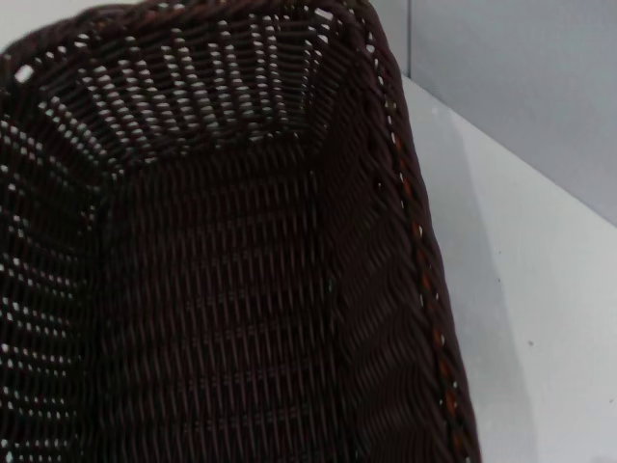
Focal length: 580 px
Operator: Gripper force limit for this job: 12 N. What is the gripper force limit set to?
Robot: 12 N
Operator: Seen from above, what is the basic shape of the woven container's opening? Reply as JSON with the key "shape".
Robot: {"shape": "rounded rectangle"}
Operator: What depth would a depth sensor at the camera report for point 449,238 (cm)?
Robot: Roughly 37.5 centimeters.
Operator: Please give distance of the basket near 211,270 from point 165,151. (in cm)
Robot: Roughly 9.8 centimeters.
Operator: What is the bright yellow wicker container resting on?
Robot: It's dark brown, on a white surface.
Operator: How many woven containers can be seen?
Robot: There is one woven container.
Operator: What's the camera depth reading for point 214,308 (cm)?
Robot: Roughly 37.3 centimeters.
